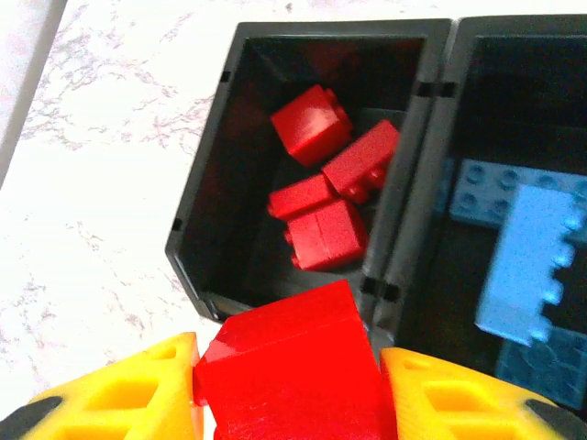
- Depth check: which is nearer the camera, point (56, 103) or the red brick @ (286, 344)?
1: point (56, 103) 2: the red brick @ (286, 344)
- 2
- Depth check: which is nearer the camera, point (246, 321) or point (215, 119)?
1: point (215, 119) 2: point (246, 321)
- 2
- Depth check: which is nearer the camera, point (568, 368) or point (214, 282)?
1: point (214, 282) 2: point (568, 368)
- 2
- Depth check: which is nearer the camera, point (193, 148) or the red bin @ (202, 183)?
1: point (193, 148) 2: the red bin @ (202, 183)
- 2
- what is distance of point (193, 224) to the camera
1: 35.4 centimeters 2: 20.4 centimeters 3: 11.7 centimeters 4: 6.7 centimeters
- 2
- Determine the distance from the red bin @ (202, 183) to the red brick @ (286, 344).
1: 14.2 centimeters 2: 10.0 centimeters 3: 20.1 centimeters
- 1
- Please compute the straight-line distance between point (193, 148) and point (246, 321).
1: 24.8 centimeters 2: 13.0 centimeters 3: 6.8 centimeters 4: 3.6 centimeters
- 1
